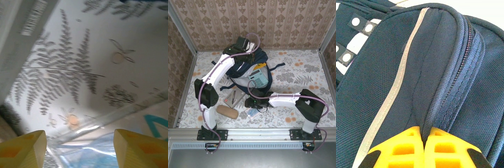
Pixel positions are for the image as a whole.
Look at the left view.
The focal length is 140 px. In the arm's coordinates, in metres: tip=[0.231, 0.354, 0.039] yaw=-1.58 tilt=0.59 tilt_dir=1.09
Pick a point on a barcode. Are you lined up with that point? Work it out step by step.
Barcode: pixel (37, 15)
Where the gripper would land: (94, 122)
Offset right in the picture ≈ -0.041 m
Offset up in the picture ≈ 0.085 m
Picture right, in the arm's axes = (cos(yaw), sin(yaw)) = (cos(-1.58), sin(-1.58)) = (-0.009, -1.000)
Picture up, in the arm's axes = (-sin(yaw), cos(yaw)) = (1.000, -0.009)
Move = offset right * picture right + offset up * picture up = -0.041 * (-0.009, -1.000) + 0.085 * (1.000, -0.009) = (0.085, 0.040) m
Target = tip + move = (0.231, 0.354) + (0.085, 0.040) = (0.316, 0.394) m
Length of the move = sqrt(0.085^2 + 0.040^2) = 0.094 m
Lined up (within 0.02 m)? 0.094 >= 0.02, so no
